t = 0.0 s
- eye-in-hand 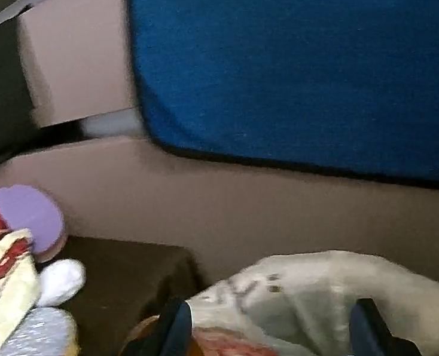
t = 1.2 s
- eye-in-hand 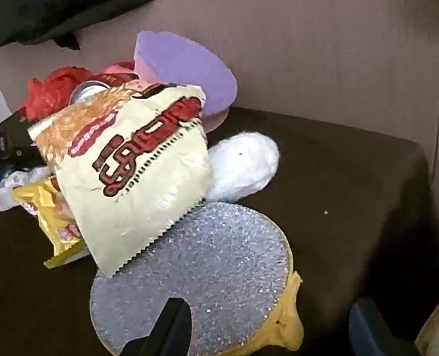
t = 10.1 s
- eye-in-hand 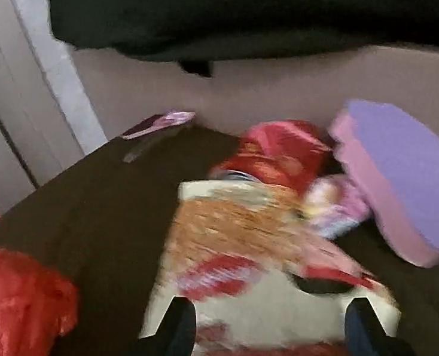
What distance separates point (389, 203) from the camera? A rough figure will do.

Depth: 19 centimetres.

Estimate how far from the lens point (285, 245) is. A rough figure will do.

Approximately 17 centimetres.

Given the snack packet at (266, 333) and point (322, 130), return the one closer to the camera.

That would be the snack packet at (266, 333).

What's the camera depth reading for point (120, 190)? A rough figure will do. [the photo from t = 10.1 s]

About 37 centimetres from the camera.

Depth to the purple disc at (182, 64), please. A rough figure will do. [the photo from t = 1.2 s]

30 centimetres from the camera.

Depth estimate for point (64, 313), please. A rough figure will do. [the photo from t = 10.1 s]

That's 21 centimetres.

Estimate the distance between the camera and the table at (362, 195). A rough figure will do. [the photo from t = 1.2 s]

Around 21 centimetres.

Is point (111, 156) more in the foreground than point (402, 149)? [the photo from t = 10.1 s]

no

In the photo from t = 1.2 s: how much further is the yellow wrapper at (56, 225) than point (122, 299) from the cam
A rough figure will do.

About 5 centimetres.

